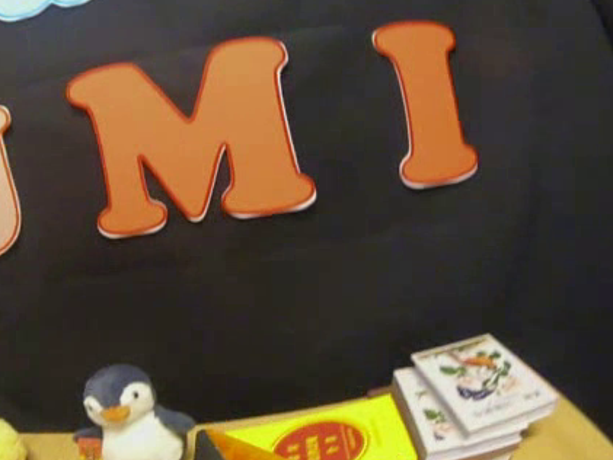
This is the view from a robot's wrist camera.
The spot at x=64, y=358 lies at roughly 81 centimetres from the camera.
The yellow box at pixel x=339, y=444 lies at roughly 63 centimetres from the camera.
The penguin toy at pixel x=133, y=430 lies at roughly 60 centimetres from the camera.
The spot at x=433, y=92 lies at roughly 81 centimetres from the camera.
